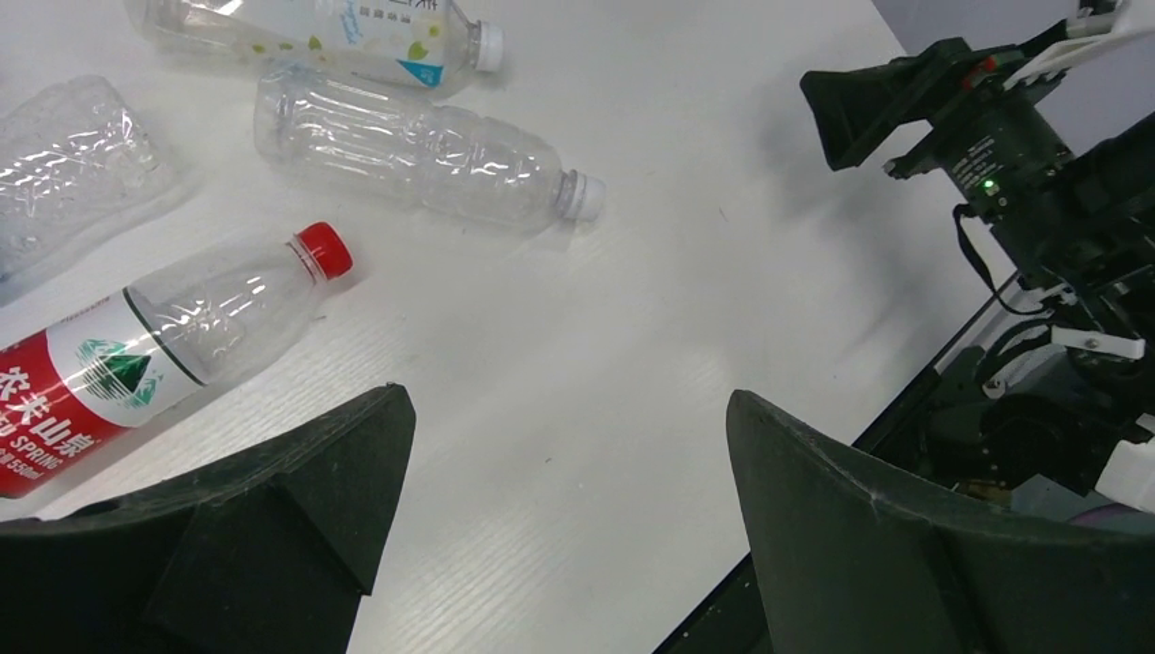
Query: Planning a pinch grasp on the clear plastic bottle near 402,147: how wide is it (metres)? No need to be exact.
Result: About 0.06 meters across.
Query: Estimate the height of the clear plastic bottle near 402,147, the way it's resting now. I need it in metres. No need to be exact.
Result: Its top is 0.06 meters up.
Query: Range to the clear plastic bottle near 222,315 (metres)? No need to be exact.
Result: The clear plastic bottle near 222,315 sits about 0.31 meters away.
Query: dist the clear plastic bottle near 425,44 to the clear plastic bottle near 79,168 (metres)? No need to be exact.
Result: Somewhere around 0.20 meters.
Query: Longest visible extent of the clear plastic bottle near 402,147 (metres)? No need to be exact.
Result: It comes to about 0.21 meters.
